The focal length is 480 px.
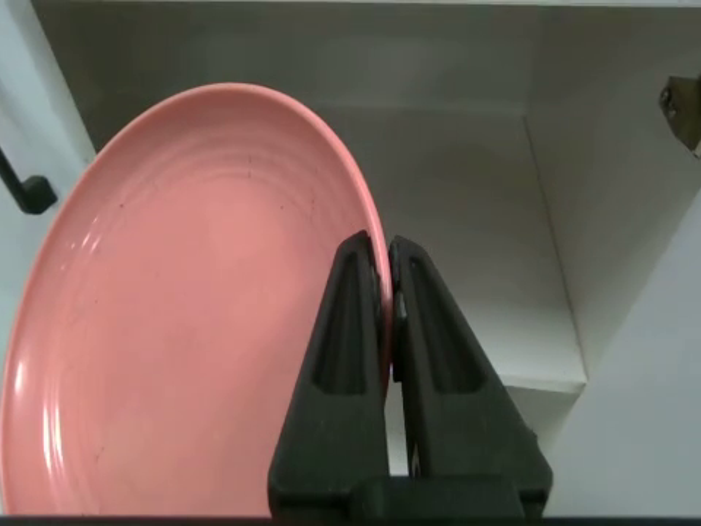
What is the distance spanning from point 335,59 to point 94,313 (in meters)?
0.594

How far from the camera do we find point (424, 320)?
9.1cm

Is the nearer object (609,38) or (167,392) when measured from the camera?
(167,392)

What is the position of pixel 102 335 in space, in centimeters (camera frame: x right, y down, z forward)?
(-9.2, 2.7, 17.6)

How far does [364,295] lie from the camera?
0.304 feet

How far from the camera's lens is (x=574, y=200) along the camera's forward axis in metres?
0.444

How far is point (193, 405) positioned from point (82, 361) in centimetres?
5.5

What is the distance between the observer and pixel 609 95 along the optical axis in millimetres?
372

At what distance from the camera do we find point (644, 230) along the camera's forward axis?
0.300m

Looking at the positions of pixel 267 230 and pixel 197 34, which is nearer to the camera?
pixel 267 230

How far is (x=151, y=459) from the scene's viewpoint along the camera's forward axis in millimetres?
155

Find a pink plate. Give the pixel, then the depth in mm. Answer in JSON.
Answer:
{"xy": [192, 306], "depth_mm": 162}

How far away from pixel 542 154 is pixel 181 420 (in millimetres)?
539

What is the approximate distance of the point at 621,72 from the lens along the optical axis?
13.91 inches

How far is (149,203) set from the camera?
0.572 feet

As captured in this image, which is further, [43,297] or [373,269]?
[43,297]

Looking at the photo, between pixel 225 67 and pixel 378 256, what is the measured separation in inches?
28.19

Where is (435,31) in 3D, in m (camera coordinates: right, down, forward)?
(0.112, -0.305, 0.626)
